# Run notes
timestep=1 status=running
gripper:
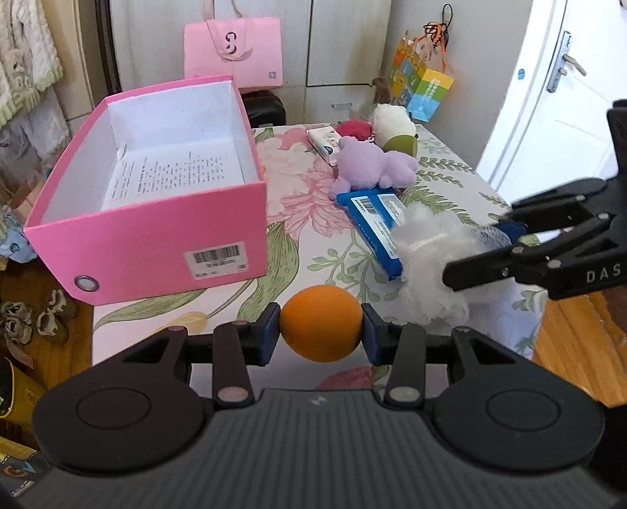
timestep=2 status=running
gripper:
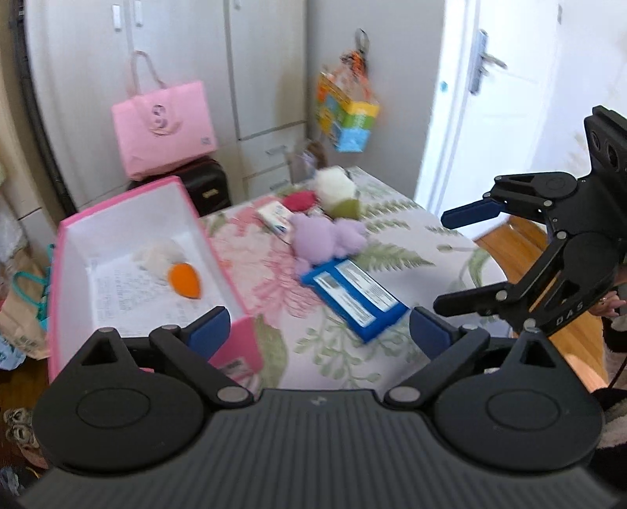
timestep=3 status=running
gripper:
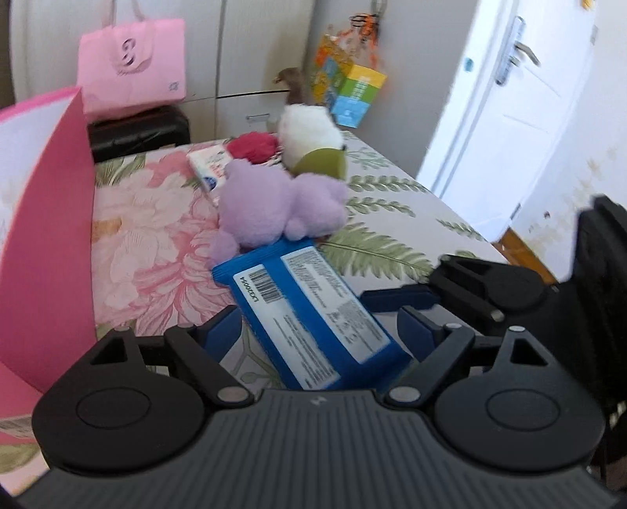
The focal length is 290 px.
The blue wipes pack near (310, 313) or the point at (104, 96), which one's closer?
the blue wipes pack near (310, 313)

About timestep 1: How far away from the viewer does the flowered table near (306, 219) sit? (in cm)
33.1 cm

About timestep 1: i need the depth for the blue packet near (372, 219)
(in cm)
31.1 cm

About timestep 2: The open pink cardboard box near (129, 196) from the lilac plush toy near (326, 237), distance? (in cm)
29.7 cm

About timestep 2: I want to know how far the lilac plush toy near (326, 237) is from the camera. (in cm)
39.7 cm

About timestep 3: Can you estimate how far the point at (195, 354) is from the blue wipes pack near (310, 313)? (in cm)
11.0 cm

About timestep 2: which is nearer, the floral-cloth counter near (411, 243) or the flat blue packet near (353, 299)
the flat blue packet

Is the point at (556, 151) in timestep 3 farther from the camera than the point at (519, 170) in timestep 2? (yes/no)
no

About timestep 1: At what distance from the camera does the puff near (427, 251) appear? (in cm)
17.9 cm

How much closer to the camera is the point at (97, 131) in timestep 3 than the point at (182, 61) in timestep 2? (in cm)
19.9 cm

